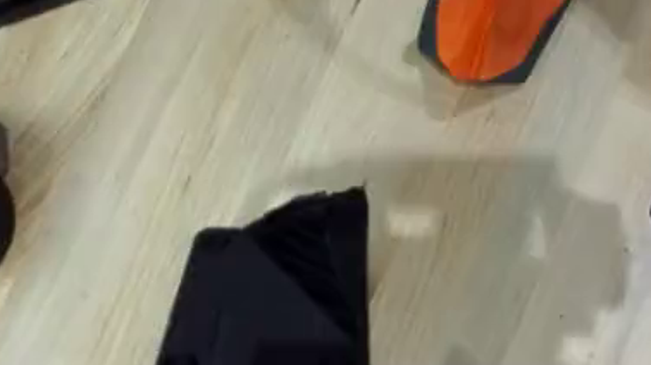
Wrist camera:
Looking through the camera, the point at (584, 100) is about 15.7 inches away.
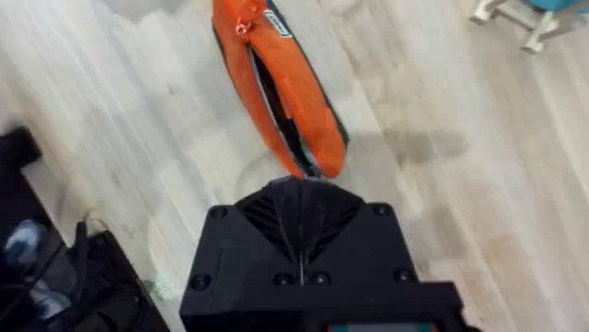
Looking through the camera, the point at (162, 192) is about 17.3 inches away.
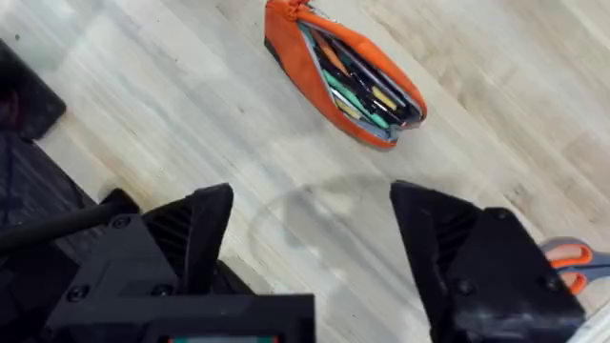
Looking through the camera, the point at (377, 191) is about 18.6 inches away.
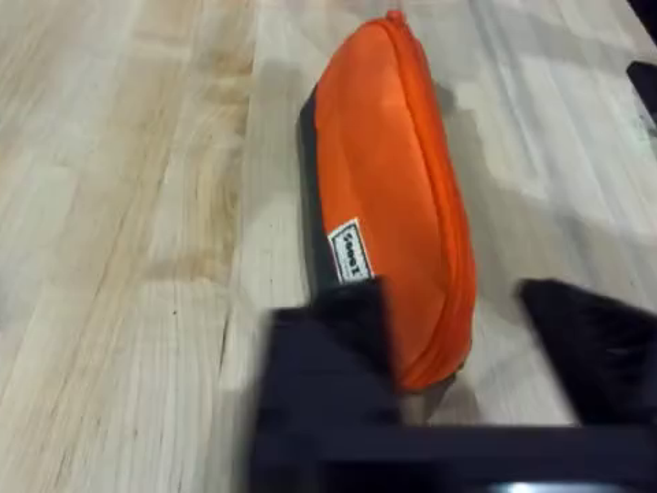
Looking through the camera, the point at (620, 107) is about 18.6 inches away.
